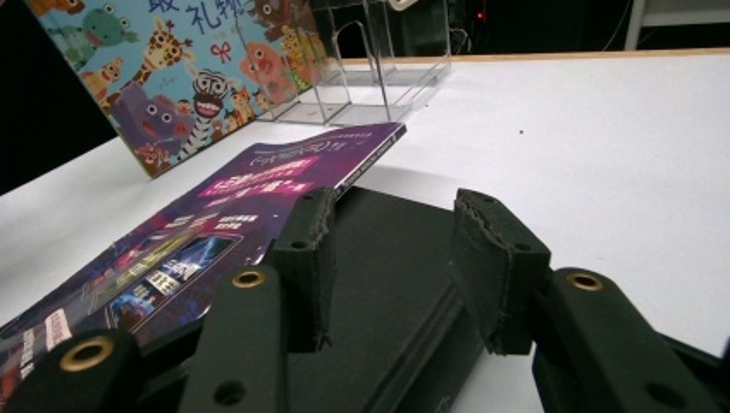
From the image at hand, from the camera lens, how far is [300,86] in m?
0.499

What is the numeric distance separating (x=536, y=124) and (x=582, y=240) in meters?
0.132

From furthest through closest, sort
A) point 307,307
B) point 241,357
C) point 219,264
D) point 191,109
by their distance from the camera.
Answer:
point 191,109
point 219,264
point 307,307
point 241,357

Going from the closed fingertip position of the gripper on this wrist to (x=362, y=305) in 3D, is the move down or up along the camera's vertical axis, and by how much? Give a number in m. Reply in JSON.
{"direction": "down", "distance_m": 0.032}

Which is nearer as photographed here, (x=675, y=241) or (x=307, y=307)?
(x=307, y=307)

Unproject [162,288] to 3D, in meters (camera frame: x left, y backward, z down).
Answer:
(0.098, -0.181, 0.039)

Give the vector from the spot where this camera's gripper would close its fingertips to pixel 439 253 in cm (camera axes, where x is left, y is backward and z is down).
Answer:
(-2.5, -5.3, 1.2)

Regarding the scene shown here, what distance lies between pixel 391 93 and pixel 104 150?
39.8cm

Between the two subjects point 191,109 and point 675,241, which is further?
point 191,109

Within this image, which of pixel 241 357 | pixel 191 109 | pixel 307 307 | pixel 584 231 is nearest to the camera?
pixel 241 357

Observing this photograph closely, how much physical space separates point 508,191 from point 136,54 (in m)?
0.364

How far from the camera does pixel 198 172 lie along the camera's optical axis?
1.243 feet

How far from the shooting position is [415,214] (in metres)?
0.190

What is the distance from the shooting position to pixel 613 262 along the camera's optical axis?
0.185 m

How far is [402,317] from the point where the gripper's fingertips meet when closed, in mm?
47

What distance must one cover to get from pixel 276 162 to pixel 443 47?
0.246m

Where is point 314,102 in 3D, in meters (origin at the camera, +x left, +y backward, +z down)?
(0.060, -0.453, -0.128)

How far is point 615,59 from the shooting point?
1.175ft

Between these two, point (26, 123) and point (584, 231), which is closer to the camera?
point (584, 231)

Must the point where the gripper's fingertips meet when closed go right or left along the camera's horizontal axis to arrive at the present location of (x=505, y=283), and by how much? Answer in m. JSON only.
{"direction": "right", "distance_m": 0.019}

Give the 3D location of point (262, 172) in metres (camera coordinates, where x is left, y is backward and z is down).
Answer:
(0.073, -0.271, -0.025)

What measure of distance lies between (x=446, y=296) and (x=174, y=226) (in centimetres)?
21.6

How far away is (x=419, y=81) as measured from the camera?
0.418 meters

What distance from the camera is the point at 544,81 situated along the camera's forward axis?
1.170 ft

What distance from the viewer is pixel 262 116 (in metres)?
0.460

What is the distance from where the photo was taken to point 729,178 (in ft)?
0.690

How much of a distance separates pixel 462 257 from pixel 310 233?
0.133ft
